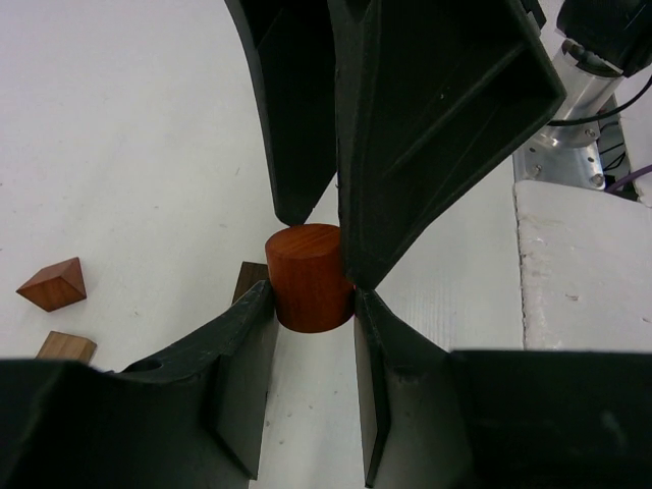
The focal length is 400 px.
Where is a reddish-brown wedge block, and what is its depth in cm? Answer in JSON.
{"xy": [54, 286], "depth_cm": 29.6}
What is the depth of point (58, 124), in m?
0.43
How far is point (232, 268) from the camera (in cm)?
34.5
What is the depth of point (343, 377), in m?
0.30
